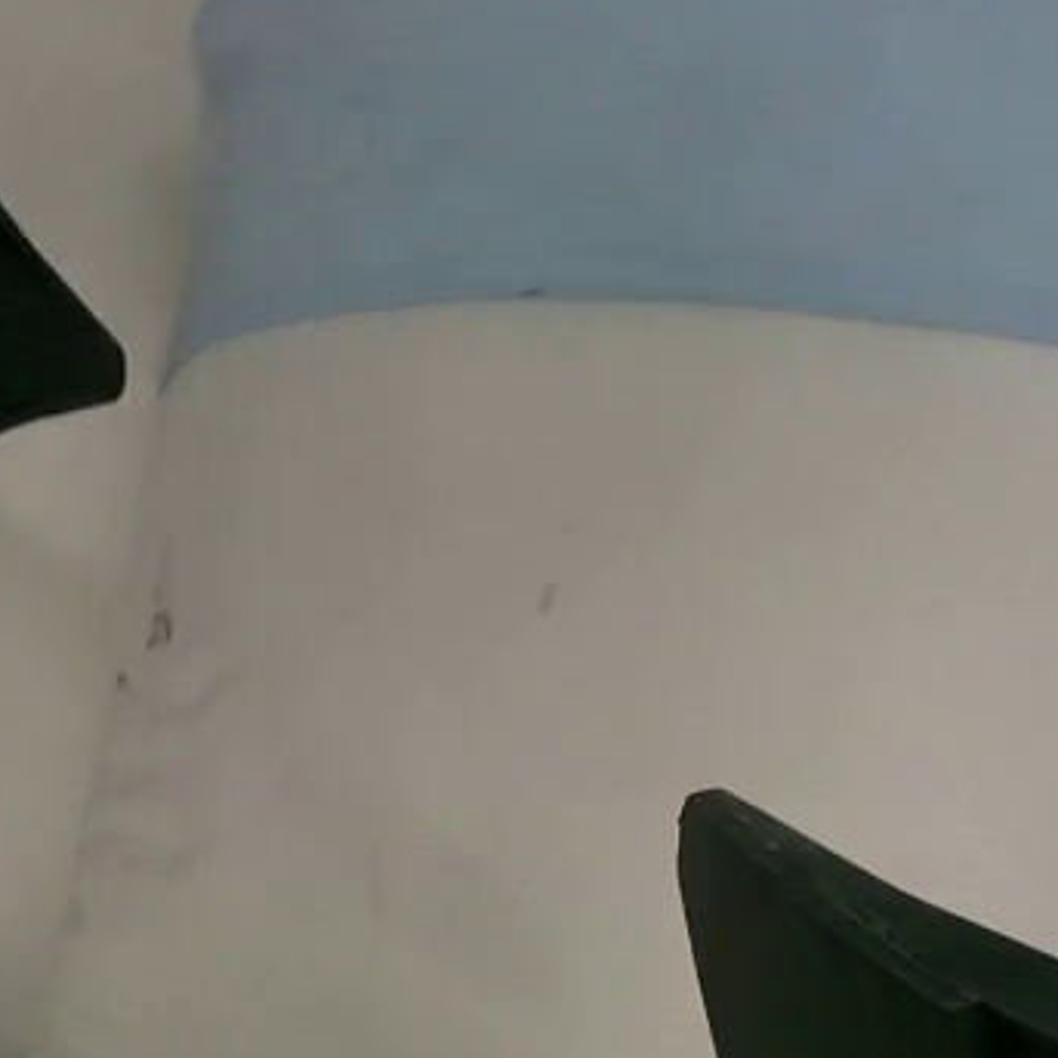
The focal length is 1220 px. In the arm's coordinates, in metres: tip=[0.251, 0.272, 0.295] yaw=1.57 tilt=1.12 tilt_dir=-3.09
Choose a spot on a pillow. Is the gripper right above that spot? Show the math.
Pillow: pixel (609, 812)
Going straight down, the gripper lands at: (408, 882)
Offset right in the image ≈ 0.042 m
Offset up in the image ≈ 0.013 m
Image right, in the arm's axes = (cos(yaw), sin(yaw)) = (cos(1.57), sin(1.57)) = (0.001, 1.000)
Image up, in the arm's axes = (-sin(yaw), cos(yaw)) = (-1.000, 0.001)
Move = offset right × image right + offset up × image up = 0.042 × (0.001, 1.000) + 0.013 × (-1.000, 0.001) = (-0.013, 0.042) m
Goal = tip + move = (0.251, 0.272) + (-0.013, 0.042) = (0.238, 0.314) m
Distance to move = √((-0.013)² + 0.042²) = 0.044 m
Lined up (within 0.02 m)? 0.044 ≥ 0.02, so no
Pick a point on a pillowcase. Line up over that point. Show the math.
Pillowcase: pixel (735, 103)
Going straight down, the gripper lands at: (408, 882)
Offset right in the image ≈ 0.079 m
Offset up in the image ≈ 0.173 m
Image right, in the arm's axes = (cos(yaw), sin(yaw)) = (cos(1.57), sin(1.57)) = (0.001, 1.000)
Image up, in the arm's axes = (-sin(yaw), cos(yaw)) = (-1.000, 0.001)
Move = offset right × image right + offset up × image up = 0.079 × (0.001, 1.000) + 0.173 × (-1.000, 0.001) = (-0.173, 0.079) m
Goal = tip + move = (0.251, 0.272) + (-0.173, 0.079) = (0.078, 0.351) m
Distance to move = √((-0.173)² + 0.079²) = 0.190 m
Lined up before moving (within 0.02 m)? 0.190 ≥ 0.02, so no
